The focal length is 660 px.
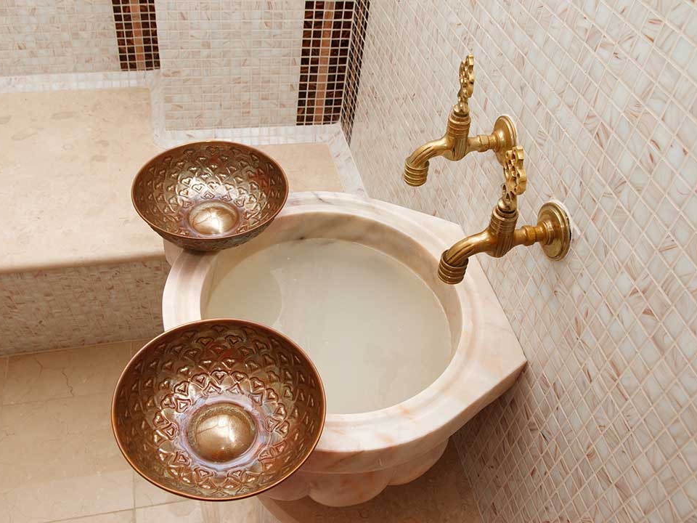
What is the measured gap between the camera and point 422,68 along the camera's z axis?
4.65ft

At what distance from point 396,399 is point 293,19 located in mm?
1215

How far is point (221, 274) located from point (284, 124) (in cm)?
99

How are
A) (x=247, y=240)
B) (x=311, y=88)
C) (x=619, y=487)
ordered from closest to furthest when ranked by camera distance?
(x=619, y=487) → (x=247, y=240) → (x=311, y=88)

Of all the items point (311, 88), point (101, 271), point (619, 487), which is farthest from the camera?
point (311, 88)

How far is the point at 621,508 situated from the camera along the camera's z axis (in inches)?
34.5

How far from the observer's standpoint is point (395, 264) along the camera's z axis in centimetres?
131

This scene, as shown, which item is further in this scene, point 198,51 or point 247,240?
point 198,51

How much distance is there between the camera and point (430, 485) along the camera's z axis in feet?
4.53

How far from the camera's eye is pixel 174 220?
128 centimetres

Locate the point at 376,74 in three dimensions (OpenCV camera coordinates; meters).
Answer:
(0.07, -0.50, 1.74)

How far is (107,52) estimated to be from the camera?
7.39ft

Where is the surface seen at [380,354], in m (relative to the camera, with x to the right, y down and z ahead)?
(0.06, 0.16, 1.16)

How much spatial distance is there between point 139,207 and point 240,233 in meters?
0.22

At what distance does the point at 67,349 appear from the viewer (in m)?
1.87

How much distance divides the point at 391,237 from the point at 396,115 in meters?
0.44

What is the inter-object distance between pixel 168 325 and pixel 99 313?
815mm

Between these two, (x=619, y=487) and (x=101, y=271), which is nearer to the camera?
(x=619, y=487)

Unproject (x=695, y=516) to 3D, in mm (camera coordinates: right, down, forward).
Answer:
(391, 287, 745)

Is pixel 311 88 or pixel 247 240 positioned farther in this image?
pixel 311 88

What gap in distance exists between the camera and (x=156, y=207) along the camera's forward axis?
128 centimetres

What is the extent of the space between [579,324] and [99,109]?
177cm

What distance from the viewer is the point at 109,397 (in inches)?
69.9
